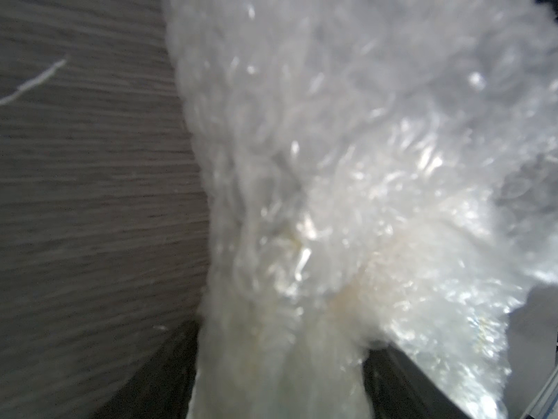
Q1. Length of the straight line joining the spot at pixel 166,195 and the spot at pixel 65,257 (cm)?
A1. Roughly 3.5 centimeters.

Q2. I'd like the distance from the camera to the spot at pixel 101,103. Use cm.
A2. Somewhere near 7.1 centimeters.

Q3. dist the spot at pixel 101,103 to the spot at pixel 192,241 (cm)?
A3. My estimate is 5.3 centimeters.

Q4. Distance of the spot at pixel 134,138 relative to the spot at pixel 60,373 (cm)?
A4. The distance is about 7.5 centimeters.

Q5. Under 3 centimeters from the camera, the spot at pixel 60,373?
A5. No.

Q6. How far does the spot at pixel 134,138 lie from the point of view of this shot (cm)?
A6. That's 7.7 centimeters.

